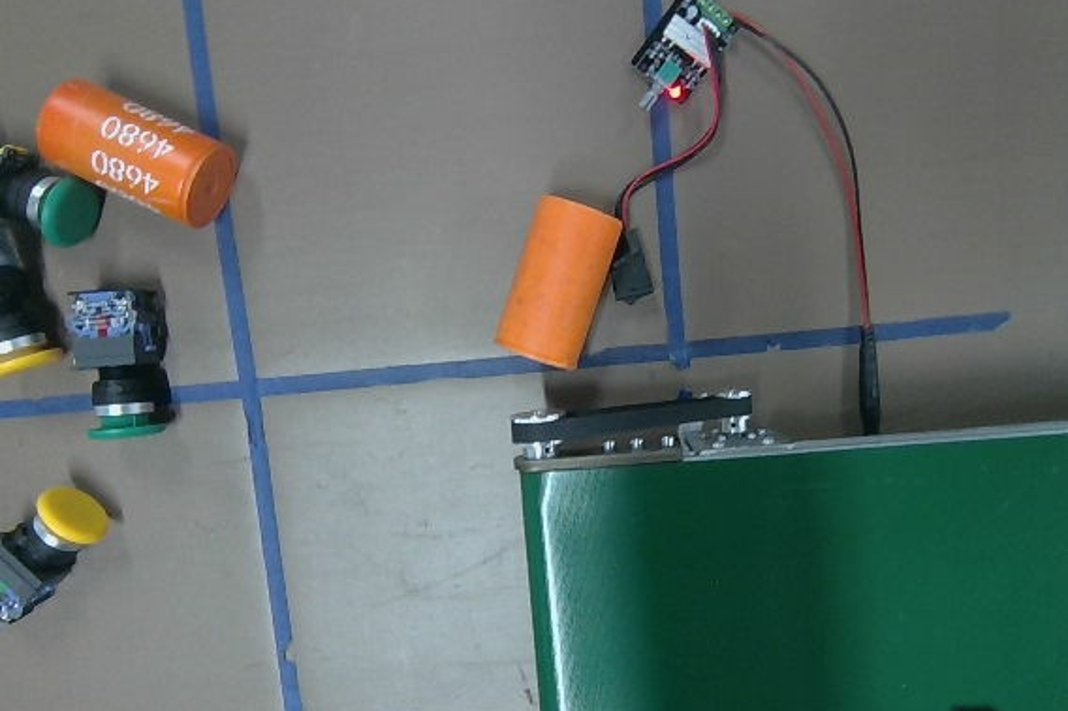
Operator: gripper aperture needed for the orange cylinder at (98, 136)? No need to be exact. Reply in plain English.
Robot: The orange cylinder at (98, 136) is approximately 45 millimetres in width.
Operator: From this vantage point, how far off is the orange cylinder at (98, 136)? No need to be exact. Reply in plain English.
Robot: The range from the camera to the orange cylinder at (98, 136) is 423 millimetres.
